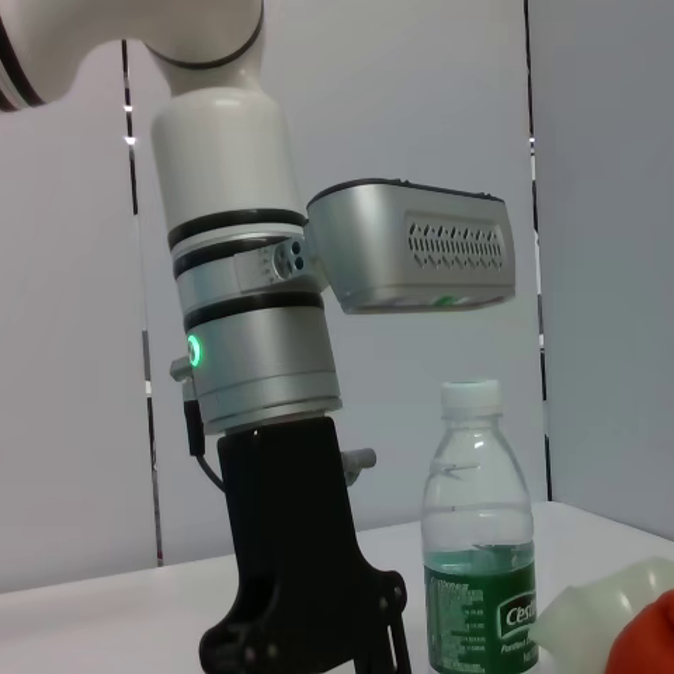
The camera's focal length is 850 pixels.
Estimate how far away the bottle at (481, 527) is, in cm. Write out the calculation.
Physical size ≈ 5.9 cm
Opposite edges: (421, 530), (532, 526)
Size in the image = √((532 - 421)² + (530 - 526)²) = 111 px
Depth = focal length × physical size / size in the image = 850 × 5.9 / 111 = 45.2 cm
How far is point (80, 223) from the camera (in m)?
0.750
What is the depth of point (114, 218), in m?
0.762
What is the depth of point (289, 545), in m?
0.332
